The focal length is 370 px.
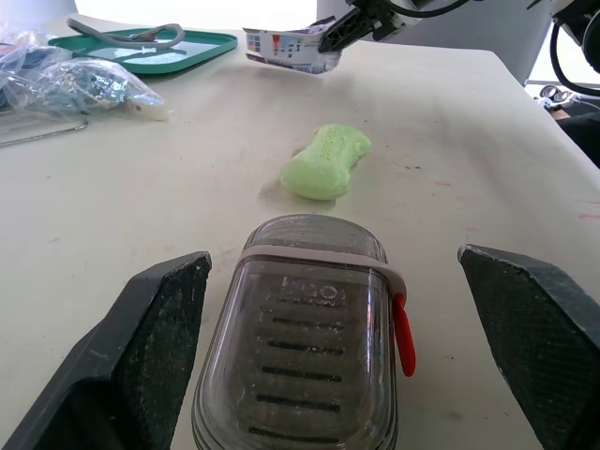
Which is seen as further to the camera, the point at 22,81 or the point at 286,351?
the point at 22,81

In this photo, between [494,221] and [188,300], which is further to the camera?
[494,221]

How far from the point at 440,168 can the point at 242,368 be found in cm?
23.8

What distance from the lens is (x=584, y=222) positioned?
23.6 cm

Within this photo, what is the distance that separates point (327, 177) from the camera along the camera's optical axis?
24.4 cm

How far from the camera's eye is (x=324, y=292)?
132 millimetres

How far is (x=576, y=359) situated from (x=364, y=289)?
7.7cm

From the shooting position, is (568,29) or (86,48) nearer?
(568,29)

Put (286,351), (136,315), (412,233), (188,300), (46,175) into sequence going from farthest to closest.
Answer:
(46,175), (412,233), (286,351), (188,300), (136,315)

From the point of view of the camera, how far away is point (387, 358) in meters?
0.12

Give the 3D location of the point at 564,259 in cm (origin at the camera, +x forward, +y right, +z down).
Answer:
(20.8, 15.0, 1.9)

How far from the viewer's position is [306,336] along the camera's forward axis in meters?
0.12

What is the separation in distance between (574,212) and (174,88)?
41.4 cm

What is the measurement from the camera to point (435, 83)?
0.47 metres

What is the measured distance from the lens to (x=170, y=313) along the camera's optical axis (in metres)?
0.07

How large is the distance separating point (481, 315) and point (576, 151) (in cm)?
32.1

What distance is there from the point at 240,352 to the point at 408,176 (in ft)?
0.68

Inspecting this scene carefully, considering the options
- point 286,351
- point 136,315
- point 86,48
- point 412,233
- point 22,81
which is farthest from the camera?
point 86,48

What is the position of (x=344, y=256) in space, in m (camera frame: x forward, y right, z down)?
(0.148, 0.017, 0.012)

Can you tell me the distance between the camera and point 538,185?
0.27 metres

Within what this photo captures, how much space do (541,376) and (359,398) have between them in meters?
0.05

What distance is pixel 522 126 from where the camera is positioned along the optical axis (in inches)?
14.59

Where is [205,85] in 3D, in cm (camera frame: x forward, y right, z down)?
(44.4, -11.6, -16.9)
